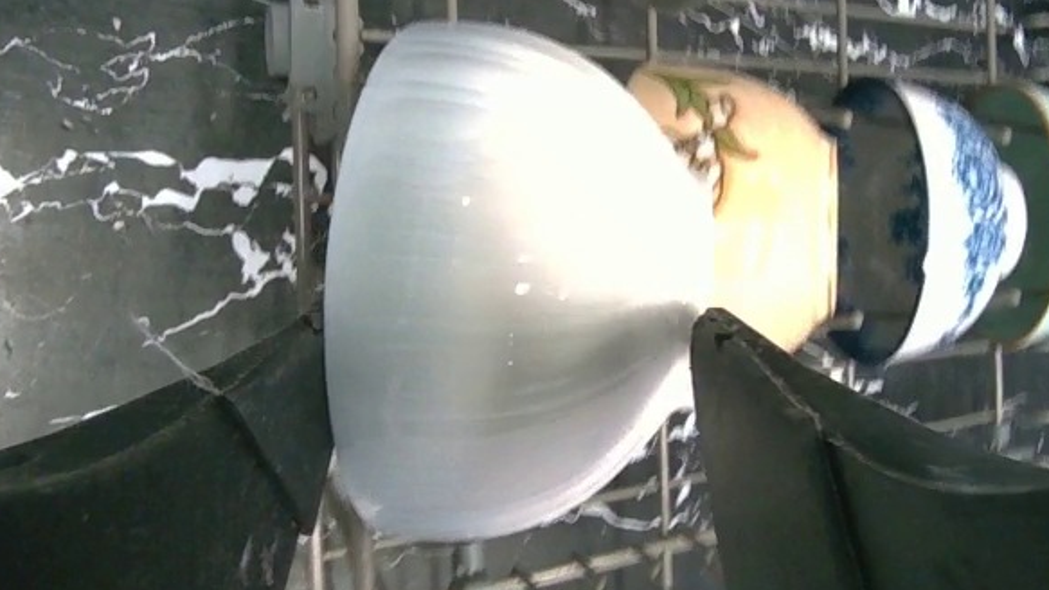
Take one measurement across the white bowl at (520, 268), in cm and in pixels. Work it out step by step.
Real span ≈ 9.3 cm
Edges: (490, 536), (545, 41)
Apparent span = √((545 - 490)² + (536 - 41)²) = 498 px
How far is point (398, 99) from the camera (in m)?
0.133
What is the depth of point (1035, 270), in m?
0.301
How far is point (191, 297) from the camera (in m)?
0.289
